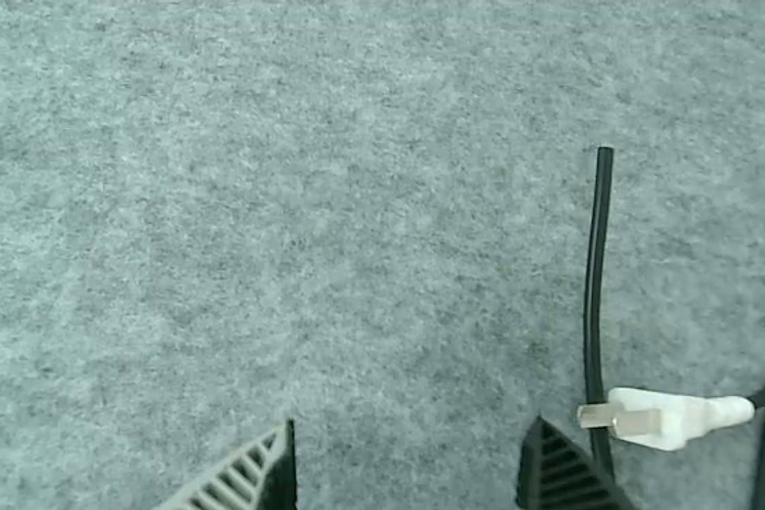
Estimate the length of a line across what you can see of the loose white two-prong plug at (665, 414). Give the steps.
Actual span ≈ 1.5 cm
Endpoints: (663, 450), (667, 394)
Span in the image = √((667 − 663)² + (450 − 394)²) = 56 px
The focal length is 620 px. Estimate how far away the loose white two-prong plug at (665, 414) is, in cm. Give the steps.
Distance = focal length × actual span / span in the image = 620 × 1.5 / 56 = 16.6 cm
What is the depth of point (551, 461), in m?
0.116
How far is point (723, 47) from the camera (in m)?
0.268
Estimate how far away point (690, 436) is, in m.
0.166
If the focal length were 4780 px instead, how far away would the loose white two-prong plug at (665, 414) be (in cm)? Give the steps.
Distance = focal length × actual span / span in the image = 4780 × 1.5 / 56 = 128.0 cm
